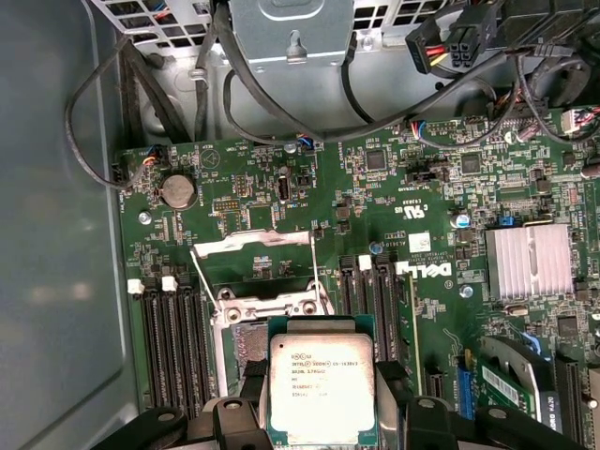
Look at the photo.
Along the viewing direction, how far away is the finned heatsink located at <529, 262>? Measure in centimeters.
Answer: 22cm
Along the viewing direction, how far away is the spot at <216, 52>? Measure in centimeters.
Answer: 24cm
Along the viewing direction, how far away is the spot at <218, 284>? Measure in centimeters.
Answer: 23cm
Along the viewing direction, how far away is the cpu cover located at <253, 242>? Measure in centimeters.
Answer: 23cm
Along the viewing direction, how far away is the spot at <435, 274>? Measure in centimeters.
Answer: 23cm
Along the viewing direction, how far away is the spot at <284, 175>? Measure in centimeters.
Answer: 23cm
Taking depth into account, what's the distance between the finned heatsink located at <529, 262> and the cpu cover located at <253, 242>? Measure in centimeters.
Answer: 16cm
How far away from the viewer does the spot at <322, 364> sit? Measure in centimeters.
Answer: 14cm
